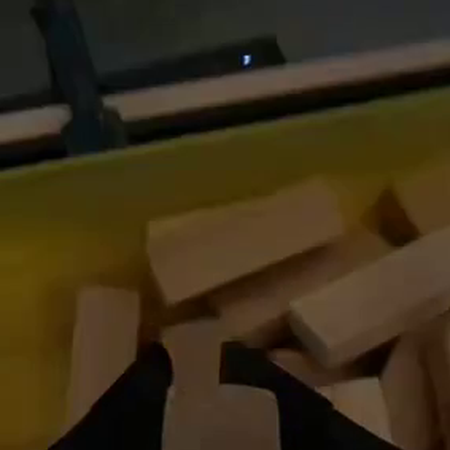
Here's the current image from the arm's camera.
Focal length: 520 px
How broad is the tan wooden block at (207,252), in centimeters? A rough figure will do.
3 centimeters.
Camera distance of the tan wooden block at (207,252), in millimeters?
188 millimeters.
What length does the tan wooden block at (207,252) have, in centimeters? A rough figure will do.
7 centimeters.
